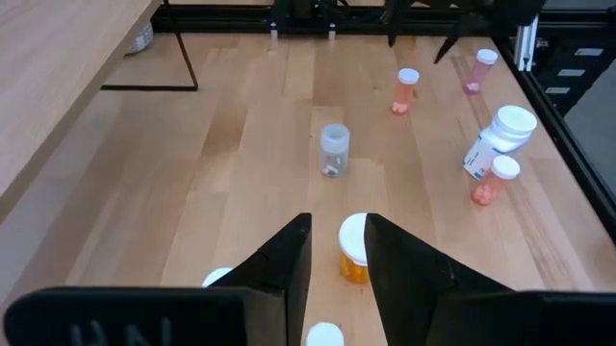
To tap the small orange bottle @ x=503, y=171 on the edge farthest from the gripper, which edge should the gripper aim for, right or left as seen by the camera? right
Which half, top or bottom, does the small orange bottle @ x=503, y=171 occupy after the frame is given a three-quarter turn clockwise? top
